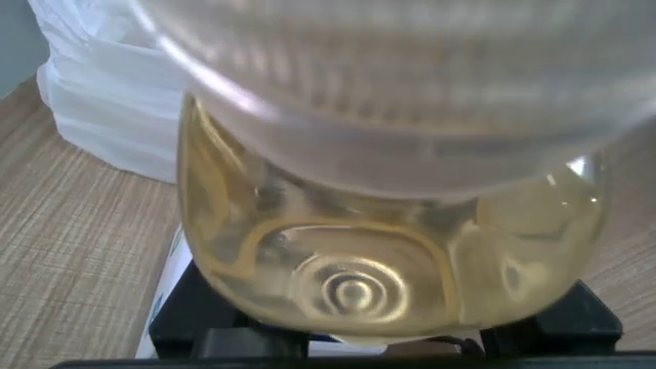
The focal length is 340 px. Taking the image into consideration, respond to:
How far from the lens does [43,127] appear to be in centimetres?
24.0

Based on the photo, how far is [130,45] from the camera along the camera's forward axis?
0.198 meters

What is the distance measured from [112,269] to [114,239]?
0.021 metres

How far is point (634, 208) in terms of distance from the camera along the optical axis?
0.298m

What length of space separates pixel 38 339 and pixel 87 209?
0.081 meters

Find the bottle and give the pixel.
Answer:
[388, 227]

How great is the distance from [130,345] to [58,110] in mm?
163

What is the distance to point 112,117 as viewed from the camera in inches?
8.81

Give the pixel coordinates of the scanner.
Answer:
[179,297]

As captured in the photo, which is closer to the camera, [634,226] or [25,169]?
[25,169]

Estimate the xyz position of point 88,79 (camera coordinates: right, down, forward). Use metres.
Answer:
(-0.150, -0.065, 0.210)

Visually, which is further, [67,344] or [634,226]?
[634,226]

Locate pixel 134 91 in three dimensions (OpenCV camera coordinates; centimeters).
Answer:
(-12.4, -5.9, 21.6)

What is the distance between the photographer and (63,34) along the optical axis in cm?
20.4

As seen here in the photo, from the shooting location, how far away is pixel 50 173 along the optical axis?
221 mm

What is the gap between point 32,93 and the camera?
253 mm

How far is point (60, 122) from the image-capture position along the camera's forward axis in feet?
0.759
